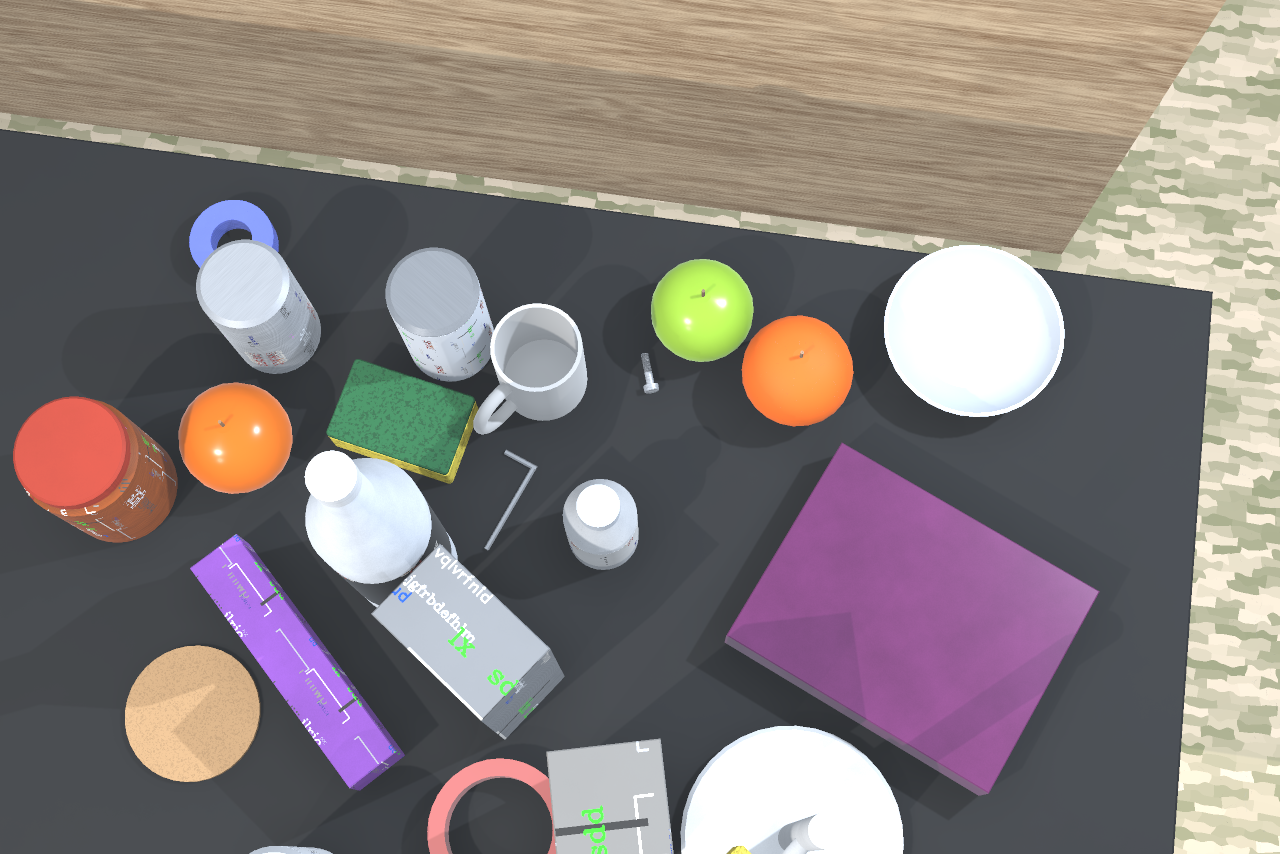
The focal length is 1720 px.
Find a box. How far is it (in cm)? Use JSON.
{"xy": [912, 619], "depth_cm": 121.9}
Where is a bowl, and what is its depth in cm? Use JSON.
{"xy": [974, 330], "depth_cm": 131.0}
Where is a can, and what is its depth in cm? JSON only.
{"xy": [440, 313], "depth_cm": 119.5}
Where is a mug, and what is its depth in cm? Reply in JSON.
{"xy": [534, 362], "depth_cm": 130.8}
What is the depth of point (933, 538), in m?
1.234
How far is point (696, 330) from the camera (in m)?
1.251
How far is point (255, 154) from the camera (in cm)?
208.8
